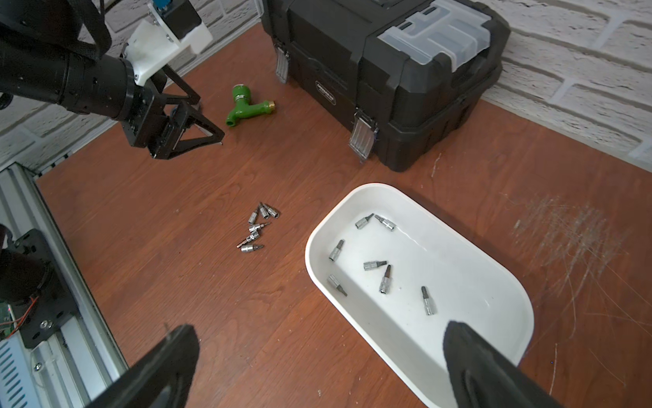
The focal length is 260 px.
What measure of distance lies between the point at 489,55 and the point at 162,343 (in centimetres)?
44.8

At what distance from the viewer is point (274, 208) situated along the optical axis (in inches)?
17.53

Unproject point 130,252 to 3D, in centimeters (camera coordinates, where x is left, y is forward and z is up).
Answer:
(32.9, 43.8, -7.5)

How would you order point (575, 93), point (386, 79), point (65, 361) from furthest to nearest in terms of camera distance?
1. point (575, 93)
2. point (65, 361)
3. point (386, 79)

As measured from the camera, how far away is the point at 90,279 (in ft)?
1.393

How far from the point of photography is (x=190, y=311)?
387 millimetres

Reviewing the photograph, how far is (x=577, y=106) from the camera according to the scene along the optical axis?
44.9 centimetres

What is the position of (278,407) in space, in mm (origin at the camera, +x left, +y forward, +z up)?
(58, 329, -230)

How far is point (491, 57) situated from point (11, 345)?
2.587 feet

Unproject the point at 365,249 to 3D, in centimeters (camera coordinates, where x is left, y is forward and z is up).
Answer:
(-5.9, 39.9, -6.3)

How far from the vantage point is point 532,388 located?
0.068 meters

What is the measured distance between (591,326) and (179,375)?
45.6 centimetres

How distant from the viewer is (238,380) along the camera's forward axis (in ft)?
1.129

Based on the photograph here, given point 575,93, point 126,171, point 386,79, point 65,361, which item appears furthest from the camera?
point 126,171

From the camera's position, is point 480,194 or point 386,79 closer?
point 386,79

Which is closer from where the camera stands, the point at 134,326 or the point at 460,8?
the point at 460,8

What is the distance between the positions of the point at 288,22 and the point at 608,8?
18.07 inches

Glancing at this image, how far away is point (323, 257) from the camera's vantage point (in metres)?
0.388

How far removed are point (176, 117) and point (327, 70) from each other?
0.817ft

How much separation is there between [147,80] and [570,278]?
576 mm

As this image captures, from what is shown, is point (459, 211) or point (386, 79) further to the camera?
point (459, 211)

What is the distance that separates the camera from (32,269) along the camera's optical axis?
0.391m

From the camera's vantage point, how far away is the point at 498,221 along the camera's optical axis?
0.401 m
